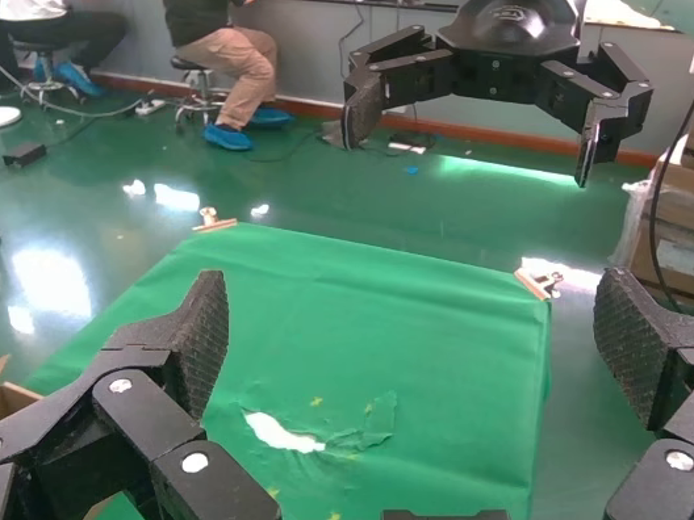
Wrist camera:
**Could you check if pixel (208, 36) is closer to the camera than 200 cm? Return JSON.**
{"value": false}

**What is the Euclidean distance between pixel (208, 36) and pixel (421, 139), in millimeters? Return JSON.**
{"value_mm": 1340}

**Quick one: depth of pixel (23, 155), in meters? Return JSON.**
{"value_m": 3.21}

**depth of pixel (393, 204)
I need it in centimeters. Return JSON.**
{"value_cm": 277}

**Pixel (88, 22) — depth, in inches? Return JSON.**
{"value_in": 153}

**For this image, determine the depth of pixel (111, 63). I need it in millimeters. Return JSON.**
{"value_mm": 4216}

